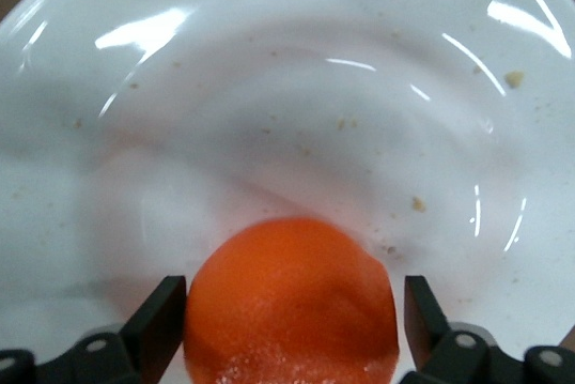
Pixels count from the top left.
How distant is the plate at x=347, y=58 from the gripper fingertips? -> Around 9.2 cm
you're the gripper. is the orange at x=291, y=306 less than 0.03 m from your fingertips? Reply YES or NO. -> NO
